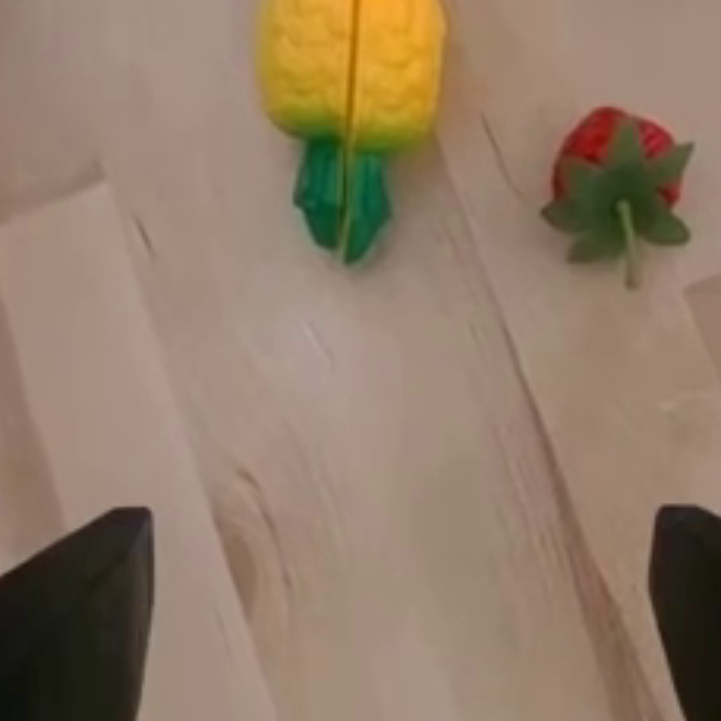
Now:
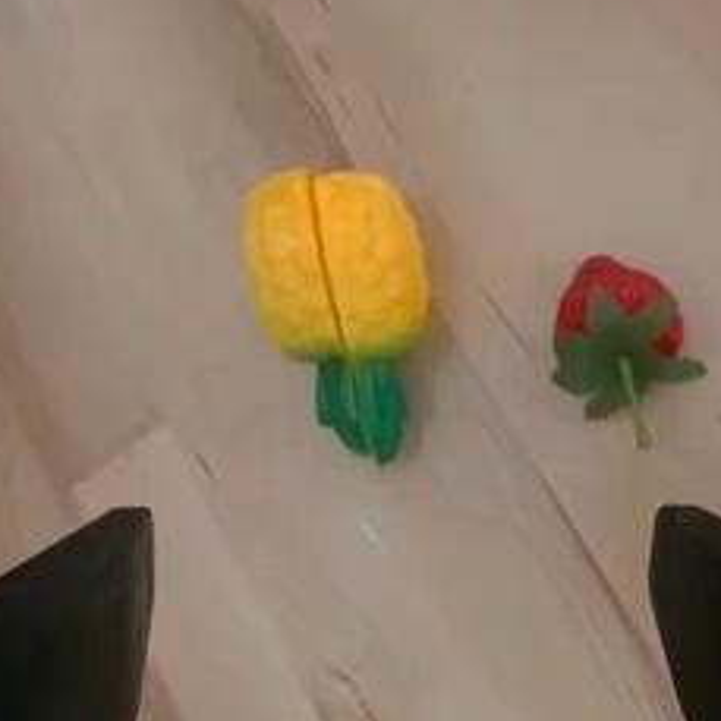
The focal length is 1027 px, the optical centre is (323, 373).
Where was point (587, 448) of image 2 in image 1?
[555, 294]
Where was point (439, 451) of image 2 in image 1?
[404, 263]
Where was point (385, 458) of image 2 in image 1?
[352, 257]
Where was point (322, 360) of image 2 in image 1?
[316, 136]
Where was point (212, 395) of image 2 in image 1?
[168, 161]
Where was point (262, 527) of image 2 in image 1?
[194, 309]
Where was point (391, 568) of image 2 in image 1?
[325, 375]
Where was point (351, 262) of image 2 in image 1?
[382, 35]
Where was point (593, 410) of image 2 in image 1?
[576, 253]
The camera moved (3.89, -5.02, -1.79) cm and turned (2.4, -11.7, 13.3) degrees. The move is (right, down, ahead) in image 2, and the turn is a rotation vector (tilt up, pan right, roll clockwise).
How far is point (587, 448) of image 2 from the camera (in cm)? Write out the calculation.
In image 1: (555, 294)
Lens distortion: small
Corrected for the turn = (555, 294) rotated by (-2.4, 11.7, -13.3) degrees = (764, 253)
Disparity in y = 253 - 448 = -195 px
Pixels from centre = 253 - 373 = -120 px
Depth = (focal length * move down - pixels from centre * move ahead) / disparity = (1027 * (-5.02) - (-120) * (-1.79)) / (-195) = (-5155.54 - 214.8) / (-195) = -5370.34 / (-195) = 27.5 cm
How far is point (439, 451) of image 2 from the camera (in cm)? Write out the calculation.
In image 1: (404, 263)
Lens distortion: small
Corrected for the turn = (404, 263) rotated by (-2.4, 11.7, -13.3) degrees = (595, 262)
Disparity in y = 262 - 451 = -189 px
Pixels from centre = 262 - 373 = -111 px
Depth = (focal length * move down - pixels from centre * move ahead) / disparity = (1027 * (-5.02) - (-111) * (-1.79)) / (-189) = (-5155.54 - 198.69) / (-189) = -5354.23 / (-189) = 28.3 cm
